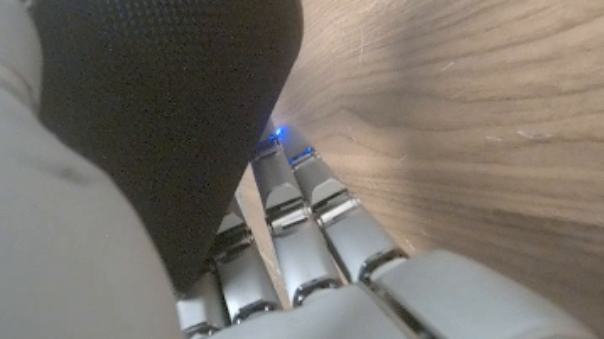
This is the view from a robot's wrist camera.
1. The spot at (503, 88) to the spot at (193, 302), how far?
[A] 102 mm [B] 149 mm
[B] 149 mm
2. How far is the spot at (186, 152) from me, looking through this camera?
[A] 159 mm [B] 93 mm
[B] 93 mm
3. Is the spot at (471, 242) further away from the camera than the spot at (517, 5)?
[A] No [B] Yes
[B] Yes
4. Find the distance between the spot at (186, 152) and the spot at (517, 5).
[A] 142 mm [B] 308 mm [C] 668 mm
[A] 142 mm
5. Report the point-to-point distance between the spot at (338, 98) and the spot at (471, 242).
[A] 223 mm [B] 152 mm
[B] 152 mm
6. What's the depth to the spot at (503, 88)?
[A] 175 mm [B] 82 mm
[A] 175 mm
7. I need to know which of the spot at (193, 302) and the spot at (338, 98) is farther from the camera.
[A] the spot at (193, 302) [B] the spot at (338, 98)
[B] the spot at (338, 98)
8. From the camera, how far is the spot at (490, 329)?
[A] 96 mm [B] 43 mm [C] 29 mm [D] 64 mm
[D] 64 mm
